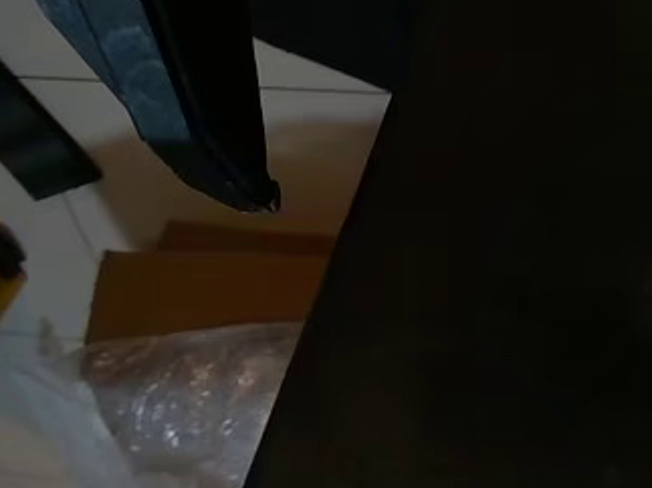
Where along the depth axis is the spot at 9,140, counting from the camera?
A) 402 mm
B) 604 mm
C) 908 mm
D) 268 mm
C)
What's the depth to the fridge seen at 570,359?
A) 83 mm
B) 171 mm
A)
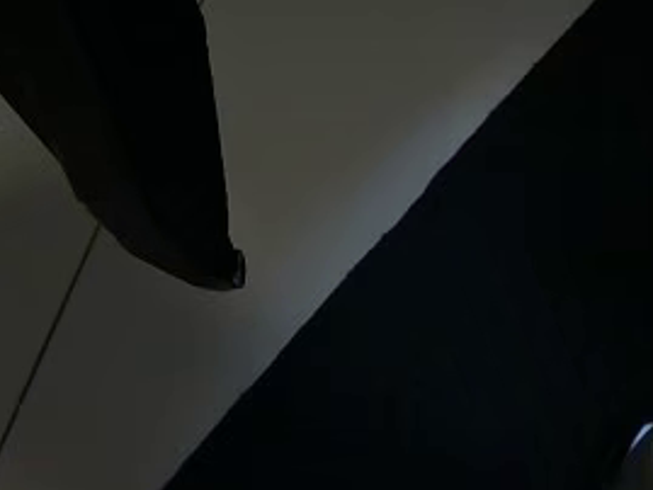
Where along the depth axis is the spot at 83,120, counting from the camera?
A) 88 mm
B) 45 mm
A)
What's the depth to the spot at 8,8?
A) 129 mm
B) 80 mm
B)
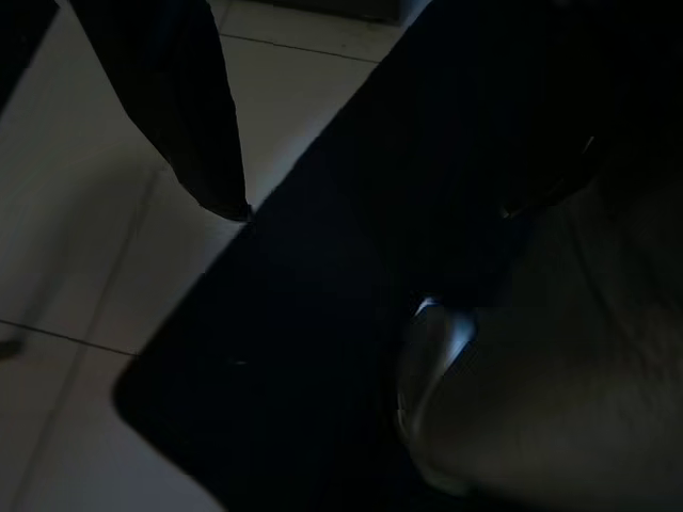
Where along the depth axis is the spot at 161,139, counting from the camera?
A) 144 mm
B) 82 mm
B)
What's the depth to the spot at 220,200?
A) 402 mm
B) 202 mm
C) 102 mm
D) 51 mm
C)
